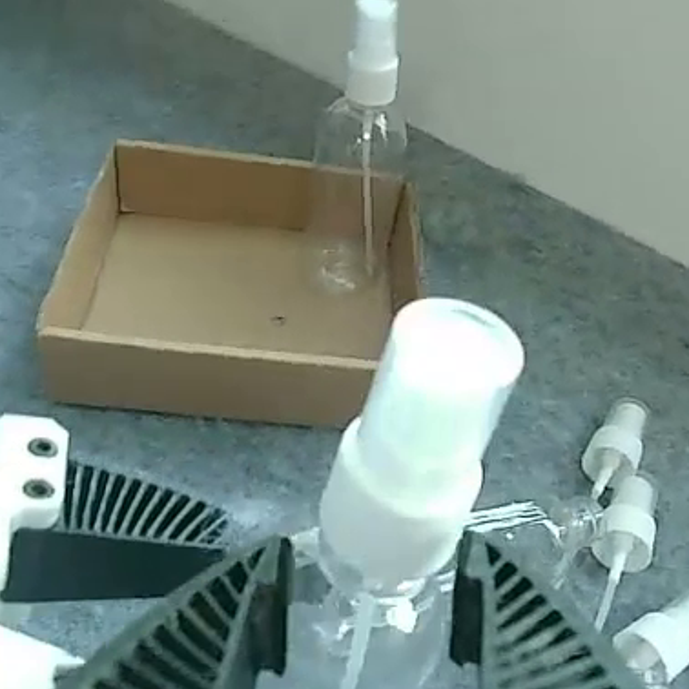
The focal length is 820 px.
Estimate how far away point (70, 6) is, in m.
0.613
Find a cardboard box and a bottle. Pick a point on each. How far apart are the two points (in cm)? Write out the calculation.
Cardboard box: pixel (183, 308), depth ≈ 39.4 cm
Bottle: pixel (361, 137), depth ≈ 36.5 cm
Gap across the image ≈ 11.2 cm
Depth gap = 39.4 - 36.5 = 2.9 cm
Distance = √(gap across the image² + depth gap²) = √(11.2² + 2.9²) = 11.6 cm
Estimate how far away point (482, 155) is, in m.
0.542
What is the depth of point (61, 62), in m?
0.551
